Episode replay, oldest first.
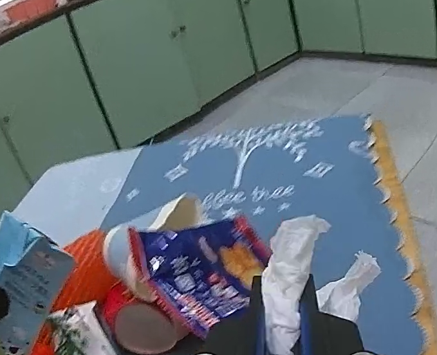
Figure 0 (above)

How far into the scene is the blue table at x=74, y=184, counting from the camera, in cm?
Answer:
59.5
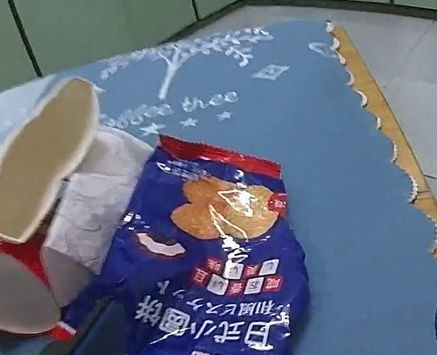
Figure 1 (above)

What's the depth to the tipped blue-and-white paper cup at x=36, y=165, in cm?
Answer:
15.7
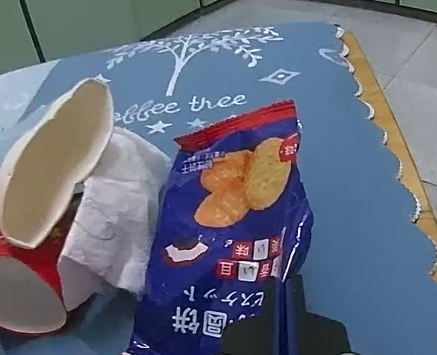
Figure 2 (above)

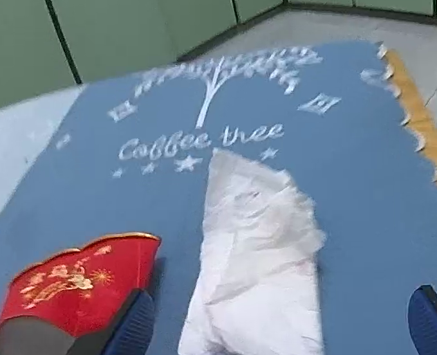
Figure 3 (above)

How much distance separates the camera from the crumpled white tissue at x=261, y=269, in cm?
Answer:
17.1
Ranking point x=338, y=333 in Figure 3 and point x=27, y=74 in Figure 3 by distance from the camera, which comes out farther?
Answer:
point x=27, y=74 in Figure 3
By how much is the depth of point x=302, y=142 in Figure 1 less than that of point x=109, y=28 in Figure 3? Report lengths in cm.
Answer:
129.9
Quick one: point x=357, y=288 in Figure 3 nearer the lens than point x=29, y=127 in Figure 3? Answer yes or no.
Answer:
yes
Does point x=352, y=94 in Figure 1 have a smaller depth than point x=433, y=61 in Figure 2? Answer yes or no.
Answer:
yes
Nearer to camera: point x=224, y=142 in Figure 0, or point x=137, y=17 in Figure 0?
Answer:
point x=224, y=142 in Figure 0
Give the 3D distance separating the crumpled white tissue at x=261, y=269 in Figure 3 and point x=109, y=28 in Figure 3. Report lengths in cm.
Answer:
160.2
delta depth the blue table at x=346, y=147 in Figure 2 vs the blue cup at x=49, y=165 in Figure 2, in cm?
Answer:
9.3
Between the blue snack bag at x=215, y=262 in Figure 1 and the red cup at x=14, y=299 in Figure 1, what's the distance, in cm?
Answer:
9.7
